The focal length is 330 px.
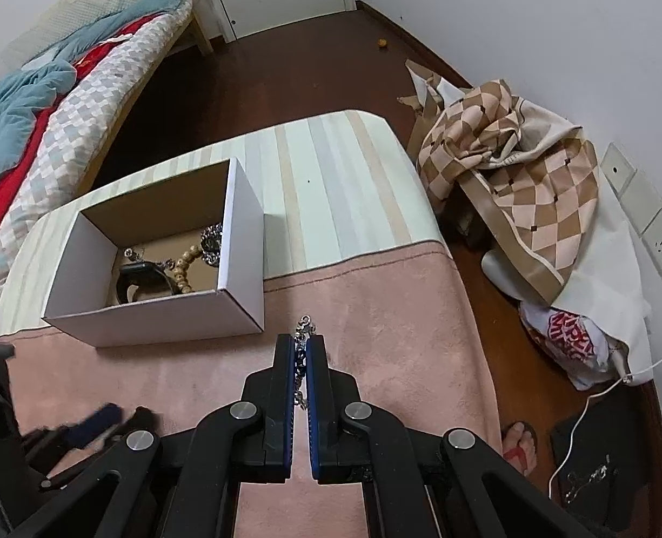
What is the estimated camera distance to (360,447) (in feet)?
0.223

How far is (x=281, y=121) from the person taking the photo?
1.142m

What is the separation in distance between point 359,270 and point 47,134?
79.3 centimetres

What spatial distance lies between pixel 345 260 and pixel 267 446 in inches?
7.89

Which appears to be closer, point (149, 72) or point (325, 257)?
point (325, 257)

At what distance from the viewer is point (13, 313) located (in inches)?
11.70

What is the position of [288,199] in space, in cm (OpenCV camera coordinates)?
(-3.9, -6.5, 30.4)

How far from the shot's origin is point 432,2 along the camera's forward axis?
3.043 feet

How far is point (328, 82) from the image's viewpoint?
124.4 cm

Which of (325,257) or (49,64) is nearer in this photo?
(325,257)

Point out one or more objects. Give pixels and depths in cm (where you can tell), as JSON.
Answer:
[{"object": "chain", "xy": [303, 324]}, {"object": "box", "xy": [242, 216], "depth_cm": 23.3}]

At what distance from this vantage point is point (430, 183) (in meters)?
0.618

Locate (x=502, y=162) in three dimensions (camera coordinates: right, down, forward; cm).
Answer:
(34.2, -20.4, 57.2)

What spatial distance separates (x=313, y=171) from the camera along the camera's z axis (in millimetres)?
316

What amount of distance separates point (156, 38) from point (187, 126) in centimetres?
43.3

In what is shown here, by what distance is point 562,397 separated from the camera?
0.521 metres

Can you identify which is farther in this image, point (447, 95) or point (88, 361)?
point (447, 95)

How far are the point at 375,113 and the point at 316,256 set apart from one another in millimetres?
989
